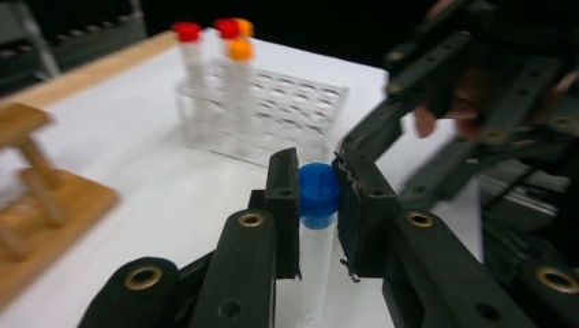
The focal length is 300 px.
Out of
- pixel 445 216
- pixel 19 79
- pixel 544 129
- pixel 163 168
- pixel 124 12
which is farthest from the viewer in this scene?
pixel 124 12

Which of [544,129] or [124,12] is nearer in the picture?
[544,129]

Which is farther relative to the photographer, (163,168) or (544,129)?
(163,168)

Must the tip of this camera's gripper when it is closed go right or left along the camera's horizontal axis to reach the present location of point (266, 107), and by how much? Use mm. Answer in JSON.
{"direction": "left", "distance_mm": 30}

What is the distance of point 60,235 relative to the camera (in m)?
0.220

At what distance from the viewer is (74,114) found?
35.8 cm

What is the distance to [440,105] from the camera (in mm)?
176

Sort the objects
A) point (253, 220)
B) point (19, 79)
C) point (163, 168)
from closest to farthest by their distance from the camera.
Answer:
point (253, 220), point (163, 168), point (19, 79)

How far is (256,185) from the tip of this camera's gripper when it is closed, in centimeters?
18.6

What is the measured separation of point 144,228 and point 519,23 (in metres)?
0.281

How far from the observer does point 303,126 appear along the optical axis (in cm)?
25.8

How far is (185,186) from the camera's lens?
28.5cm

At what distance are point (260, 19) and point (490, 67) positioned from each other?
114.3cm

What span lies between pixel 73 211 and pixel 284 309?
18.5 centimetres

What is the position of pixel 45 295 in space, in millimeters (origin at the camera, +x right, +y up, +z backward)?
(-168, -90, -203)

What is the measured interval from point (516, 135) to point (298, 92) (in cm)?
20.7

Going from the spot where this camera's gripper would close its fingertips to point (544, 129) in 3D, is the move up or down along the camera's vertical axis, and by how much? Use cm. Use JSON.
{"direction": "up", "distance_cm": 2.1}

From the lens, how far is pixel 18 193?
0.266 meters

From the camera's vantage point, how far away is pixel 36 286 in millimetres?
207

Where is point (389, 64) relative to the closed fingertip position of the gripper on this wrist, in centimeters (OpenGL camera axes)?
(4.6, 6.2, -5.0)

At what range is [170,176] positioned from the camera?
294 millimetres

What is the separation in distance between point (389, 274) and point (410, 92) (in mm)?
110

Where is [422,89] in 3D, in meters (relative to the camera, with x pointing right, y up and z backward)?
(0.070, 0.039, -0.155)

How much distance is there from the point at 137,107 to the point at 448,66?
359 mm

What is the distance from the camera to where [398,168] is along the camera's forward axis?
326 mm

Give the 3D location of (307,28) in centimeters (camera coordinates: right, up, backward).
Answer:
(6.4, 47.5, -103.0)

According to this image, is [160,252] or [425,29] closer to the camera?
[425,29]
